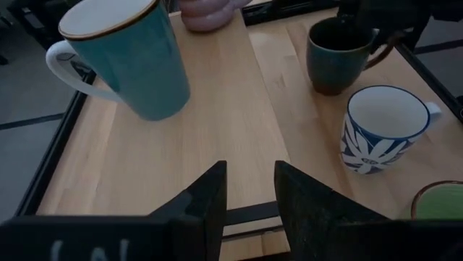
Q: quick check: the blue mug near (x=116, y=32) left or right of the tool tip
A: The blue mug near (x=116, y=32)? left.
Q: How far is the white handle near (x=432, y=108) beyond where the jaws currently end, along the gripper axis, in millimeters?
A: The white handle near (x=432, y=108): 177 mm.
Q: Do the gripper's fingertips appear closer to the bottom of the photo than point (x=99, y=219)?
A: No.
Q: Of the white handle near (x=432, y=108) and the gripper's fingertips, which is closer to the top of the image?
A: The white handle near (x=432, y=108) is nearer the top of the image than the gripper's fingertips.
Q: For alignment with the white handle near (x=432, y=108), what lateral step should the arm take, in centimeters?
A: 23.0 cm to the right or so.
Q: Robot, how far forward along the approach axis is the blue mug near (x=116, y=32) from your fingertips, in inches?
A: The blue mug near (x=116, y=32): 3.9 in.
